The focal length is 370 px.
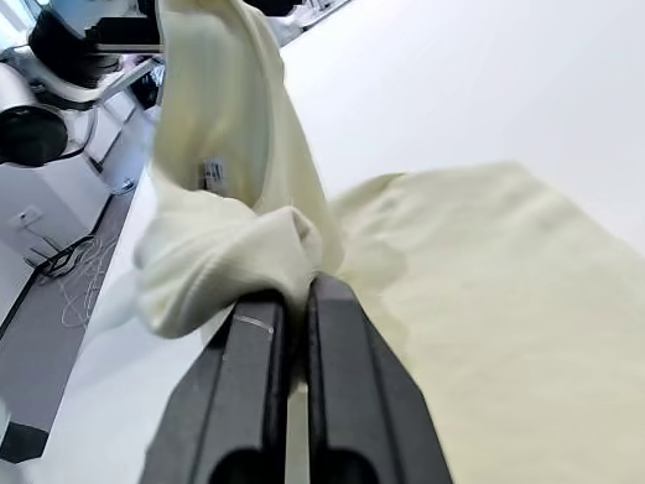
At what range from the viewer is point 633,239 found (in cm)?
18.7

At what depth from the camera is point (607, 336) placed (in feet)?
0.54

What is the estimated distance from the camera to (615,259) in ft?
0.61

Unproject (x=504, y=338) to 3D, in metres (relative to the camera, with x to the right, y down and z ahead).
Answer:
(0.085, 0.046, 0.181)

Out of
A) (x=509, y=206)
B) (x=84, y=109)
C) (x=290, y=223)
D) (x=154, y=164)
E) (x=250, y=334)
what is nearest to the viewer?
(x=250, y=334)

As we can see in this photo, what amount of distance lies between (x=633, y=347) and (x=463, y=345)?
6.4cm

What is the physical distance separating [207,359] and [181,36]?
0.13 m

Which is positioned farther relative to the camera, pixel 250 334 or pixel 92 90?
pixel 92 90

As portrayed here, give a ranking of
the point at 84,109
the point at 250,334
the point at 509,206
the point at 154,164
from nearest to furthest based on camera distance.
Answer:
the point at 250,334, the point at 154,164, the point at 509,206, the point at 84,109

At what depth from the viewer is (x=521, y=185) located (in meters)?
0.24

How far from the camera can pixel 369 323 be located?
0.07 m

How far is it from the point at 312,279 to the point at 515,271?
161mm

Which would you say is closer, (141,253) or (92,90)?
(141,253)

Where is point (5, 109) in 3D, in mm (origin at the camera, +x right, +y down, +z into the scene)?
(-241, -101, 276)

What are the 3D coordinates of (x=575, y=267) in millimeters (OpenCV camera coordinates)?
(124, 13, 193)

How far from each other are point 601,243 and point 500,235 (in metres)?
0.05

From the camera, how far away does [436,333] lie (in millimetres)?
196

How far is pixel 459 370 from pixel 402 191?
0.14 m

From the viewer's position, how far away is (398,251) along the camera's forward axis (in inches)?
9.66

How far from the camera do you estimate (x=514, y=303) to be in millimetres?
193

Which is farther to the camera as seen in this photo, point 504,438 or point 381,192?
point 381,192

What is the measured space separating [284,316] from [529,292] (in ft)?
0.54

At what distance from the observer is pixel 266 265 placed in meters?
0.08
